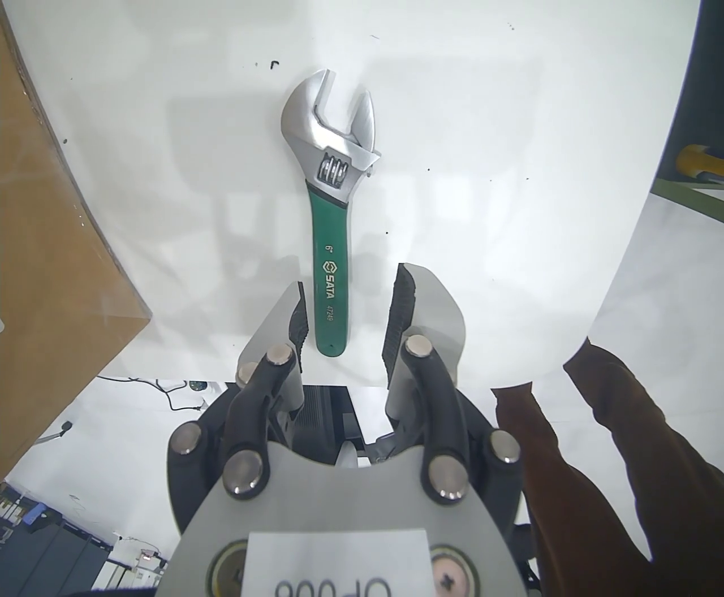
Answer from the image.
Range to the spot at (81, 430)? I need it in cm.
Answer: The depth is 159.4 cm.
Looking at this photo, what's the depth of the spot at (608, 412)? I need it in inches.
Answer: That's 23.4 in.
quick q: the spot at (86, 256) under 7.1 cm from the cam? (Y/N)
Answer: N.
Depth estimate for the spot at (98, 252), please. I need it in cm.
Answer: 15.9 cm or so.
